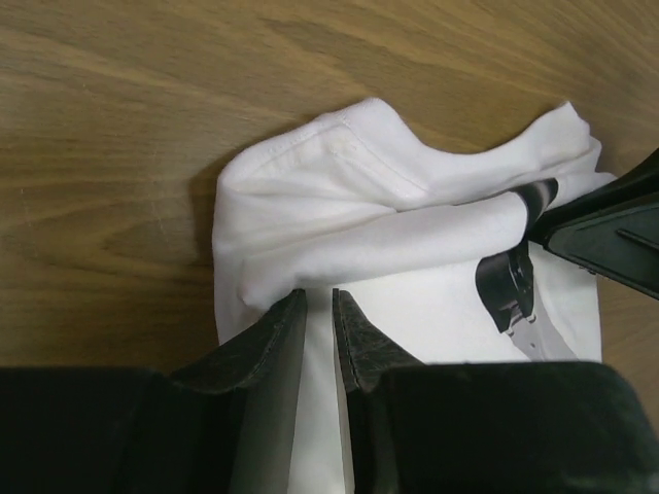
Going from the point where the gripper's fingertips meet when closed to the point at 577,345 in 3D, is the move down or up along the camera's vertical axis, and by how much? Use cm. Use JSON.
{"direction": "down", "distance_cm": 4.6}

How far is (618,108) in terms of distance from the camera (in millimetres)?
294

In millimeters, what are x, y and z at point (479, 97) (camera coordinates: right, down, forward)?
(74, -78, 202)

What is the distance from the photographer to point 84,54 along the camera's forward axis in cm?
10.7

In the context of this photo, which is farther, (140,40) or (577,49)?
(577,49)

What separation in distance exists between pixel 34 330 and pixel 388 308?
12.7 cm

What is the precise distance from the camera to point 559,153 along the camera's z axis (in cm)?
24.5

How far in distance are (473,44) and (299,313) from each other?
15.6 centimetres

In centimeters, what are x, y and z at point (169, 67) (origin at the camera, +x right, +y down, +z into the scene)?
(-4.8, -5.5, 11.9)

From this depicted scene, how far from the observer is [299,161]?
0.473ft

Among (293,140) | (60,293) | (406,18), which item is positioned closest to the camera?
(60,293)

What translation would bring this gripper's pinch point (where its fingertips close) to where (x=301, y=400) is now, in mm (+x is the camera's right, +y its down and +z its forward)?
(-6, 42, 9)

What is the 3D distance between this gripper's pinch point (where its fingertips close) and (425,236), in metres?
0.054

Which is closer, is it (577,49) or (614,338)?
(577,49)

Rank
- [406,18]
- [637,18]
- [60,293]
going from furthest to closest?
[637,18] → [406,18] → [60,293]

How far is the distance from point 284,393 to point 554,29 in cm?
25.4

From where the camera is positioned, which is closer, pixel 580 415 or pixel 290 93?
pixel 580 415

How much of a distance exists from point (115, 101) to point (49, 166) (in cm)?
2.5

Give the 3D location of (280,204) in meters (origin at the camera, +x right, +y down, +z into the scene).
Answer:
(-0.018, -0.017, 0.143)

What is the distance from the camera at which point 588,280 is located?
0.273m

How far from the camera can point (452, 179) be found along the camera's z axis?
0.191 metres

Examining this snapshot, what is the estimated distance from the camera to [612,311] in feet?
1.129

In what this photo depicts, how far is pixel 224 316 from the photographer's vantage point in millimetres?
138

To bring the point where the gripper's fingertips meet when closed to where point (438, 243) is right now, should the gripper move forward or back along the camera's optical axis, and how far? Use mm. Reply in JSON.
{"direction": "forward", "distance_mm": 22}

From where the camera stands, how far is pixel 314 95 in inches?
5.83

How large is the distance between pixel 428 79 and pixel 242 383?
0.162 metres
